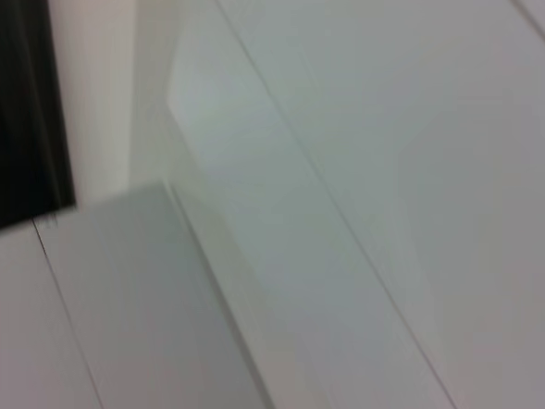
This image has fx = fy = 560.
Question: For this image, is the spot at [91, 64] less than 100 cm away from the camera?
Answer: no

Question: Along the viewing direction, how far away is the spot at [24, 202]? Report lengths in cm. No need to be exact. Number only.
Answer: 399

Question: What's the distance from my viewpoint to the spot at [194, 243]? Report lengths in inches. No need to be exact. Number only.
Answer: 62

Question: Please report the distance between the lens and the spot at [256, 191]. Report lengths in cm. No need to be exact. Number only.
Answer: 100

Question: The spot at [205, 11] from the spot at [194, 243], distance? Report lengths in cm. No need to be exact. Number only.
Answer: 78

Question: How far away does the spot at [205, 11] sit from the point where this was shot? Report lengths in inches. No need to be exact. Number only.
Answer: 37

